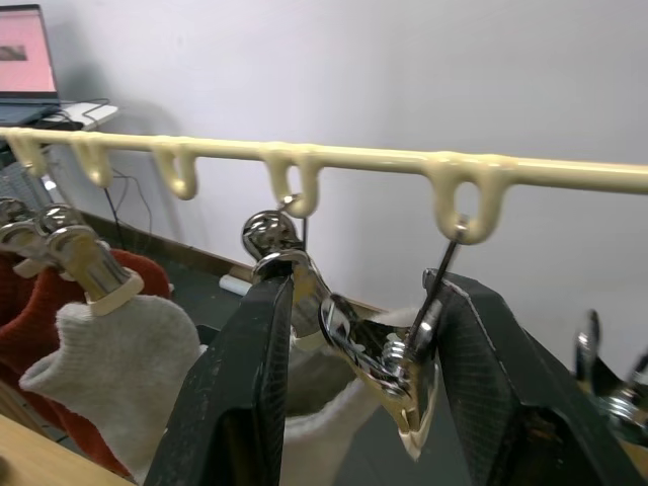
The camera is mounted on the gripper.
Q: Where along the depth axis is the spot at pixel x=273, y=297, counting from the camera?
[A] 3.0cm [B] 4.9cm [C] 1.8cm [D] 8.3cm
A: D
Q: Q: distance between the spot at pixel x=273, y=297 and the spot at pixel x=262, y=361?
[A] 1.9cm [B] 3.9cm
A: A
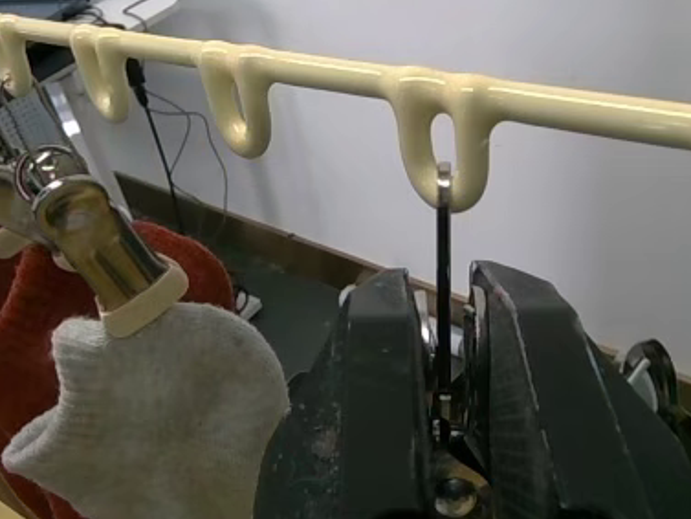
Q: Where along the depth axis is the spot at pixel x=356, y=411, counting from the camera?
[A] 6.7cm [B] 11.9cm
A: A
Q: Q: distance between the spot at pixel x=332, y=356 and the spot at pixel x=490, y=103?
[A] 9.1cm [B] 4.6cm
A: B
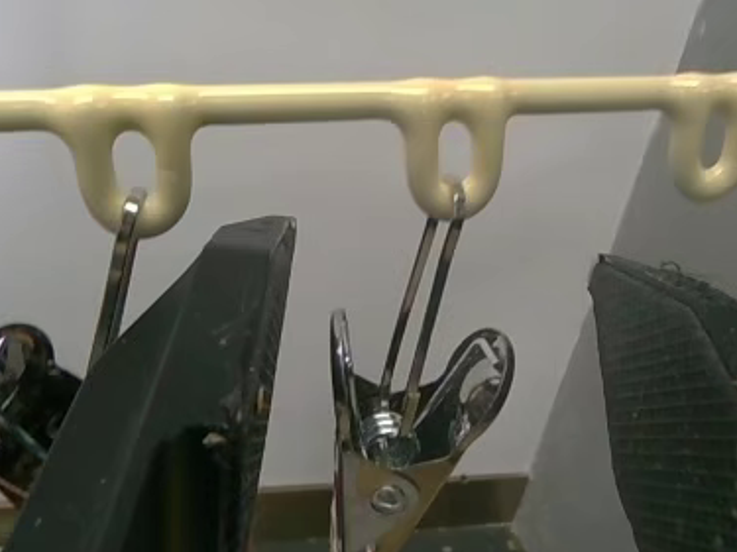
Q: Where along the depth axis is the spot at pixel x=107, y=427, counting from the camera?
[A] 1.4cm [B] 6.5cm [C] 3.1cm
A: B
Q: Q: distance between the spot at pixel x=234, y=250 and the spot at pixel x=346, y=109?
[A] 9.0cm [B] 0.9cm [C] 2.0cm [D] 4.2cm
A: D
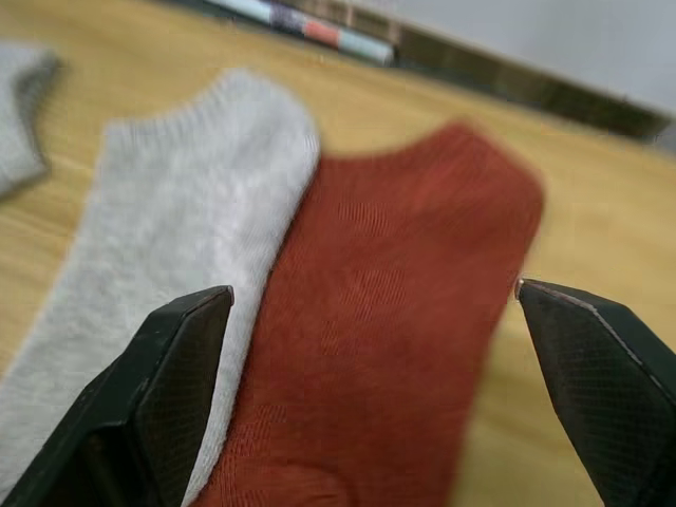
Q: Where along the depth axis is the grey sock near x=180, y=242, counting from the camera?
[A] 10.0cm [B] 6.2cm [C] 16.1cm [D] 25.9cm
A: C
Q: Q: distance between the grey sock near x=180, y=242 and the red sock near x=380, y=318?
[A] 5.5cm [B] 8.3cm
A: B
